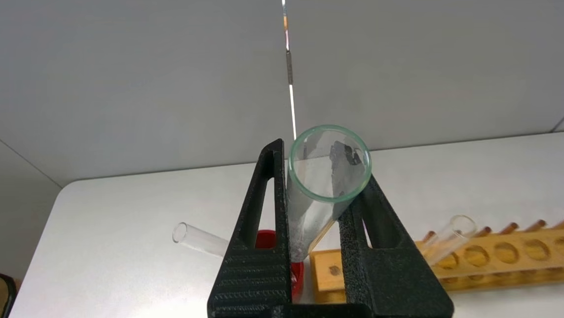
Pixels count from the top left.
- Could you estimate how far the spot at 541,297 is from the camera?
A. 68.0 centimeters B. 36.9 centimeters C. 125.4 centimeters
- B. 36.9 centimeters
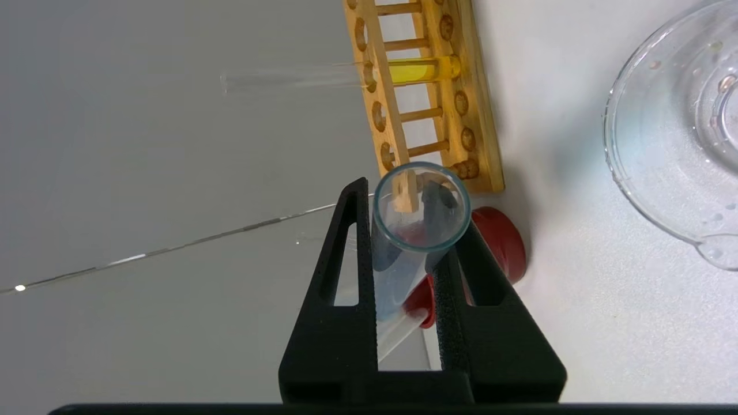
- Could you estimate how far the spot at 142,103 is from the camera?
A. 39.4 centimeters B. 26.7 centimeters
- A. 39.4 centimeters
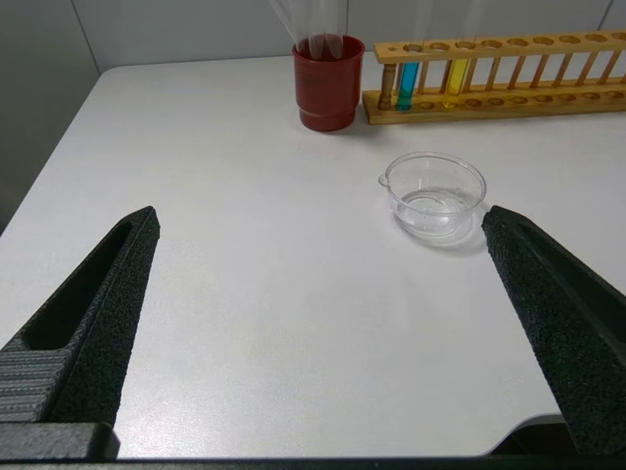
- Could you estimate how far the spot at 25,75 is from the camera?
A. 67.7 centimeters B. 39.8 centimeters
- A. 67.7 centimeters
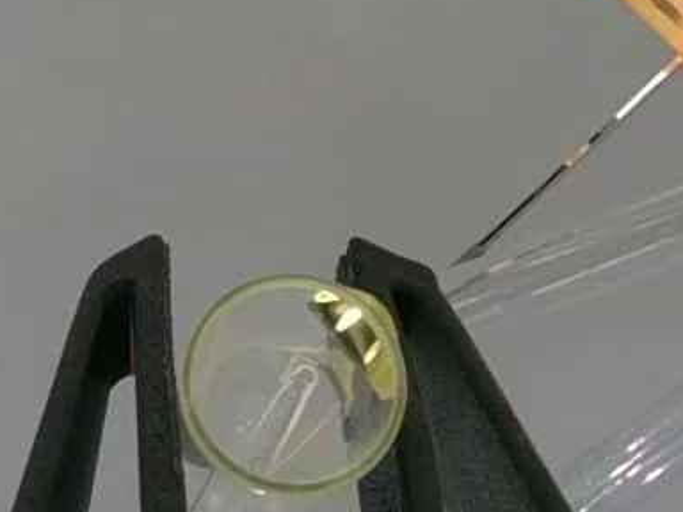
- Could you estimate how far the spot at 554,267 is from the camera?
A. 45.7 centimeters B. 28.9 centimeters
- A. 45.7 centimeters
